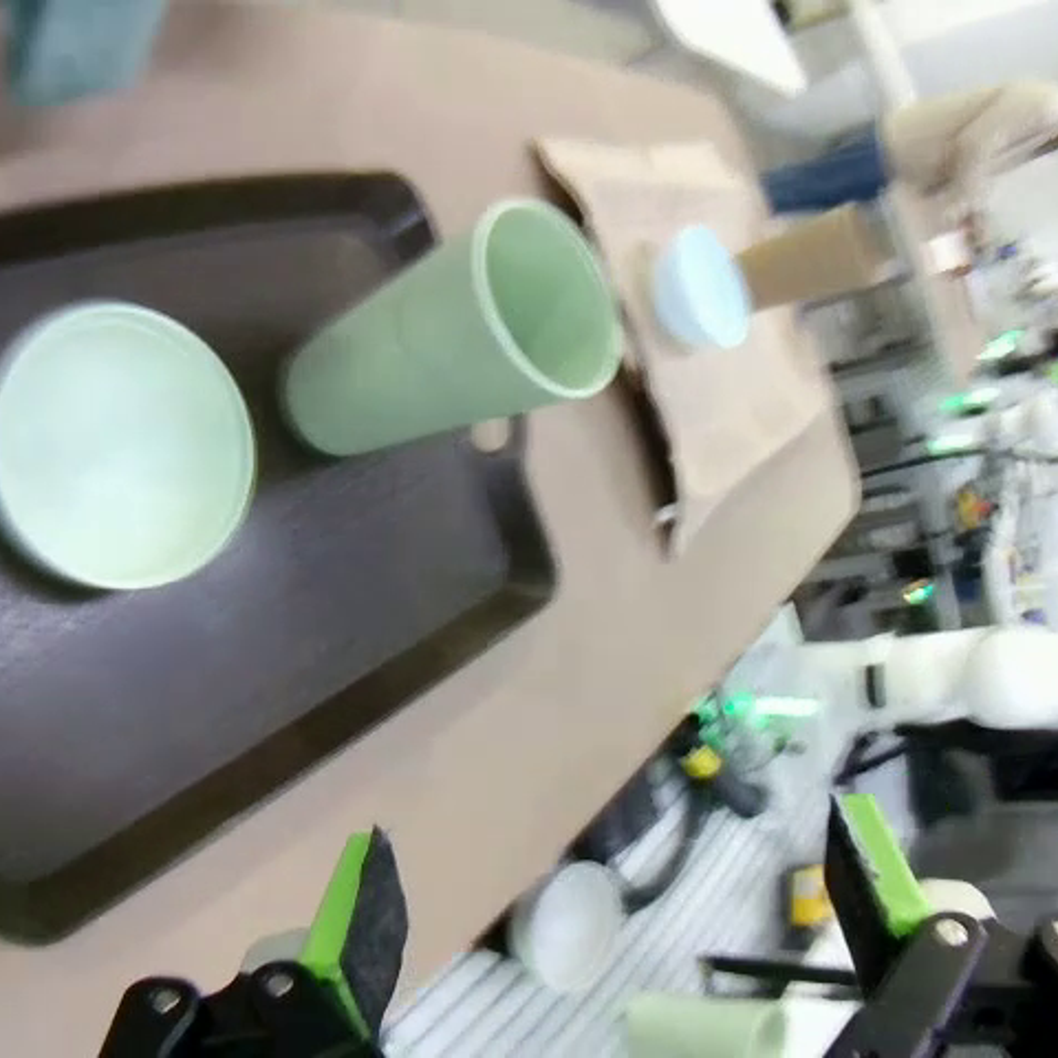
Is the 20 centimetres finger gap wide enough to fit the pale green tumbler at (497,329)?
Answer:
Yes
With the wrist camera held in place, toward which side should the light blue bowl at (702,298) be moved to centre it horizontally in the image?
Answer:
left
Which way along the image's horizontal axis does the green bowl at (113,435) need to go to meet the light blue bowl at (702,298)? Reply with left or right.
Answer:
right
